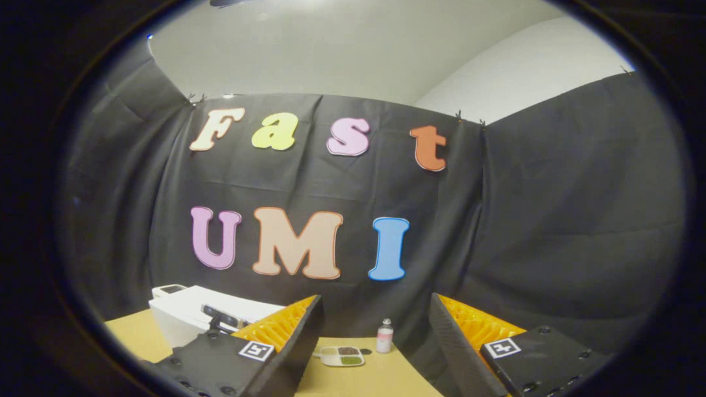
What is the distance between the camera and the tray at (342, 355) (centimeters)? Roughly 55 centimeters.
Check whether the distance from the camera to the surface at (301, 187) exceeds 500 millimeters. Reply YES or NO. YES
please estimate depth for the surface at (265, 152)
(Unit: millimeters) 867 millimeters or so.
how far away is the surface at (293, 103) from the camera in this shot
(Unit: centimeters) Maybe 96 centimeters.
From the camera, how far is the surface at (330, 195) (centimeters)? Approximately 86 centimeters.
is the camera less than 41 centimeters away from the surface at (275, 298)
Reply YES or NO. NO
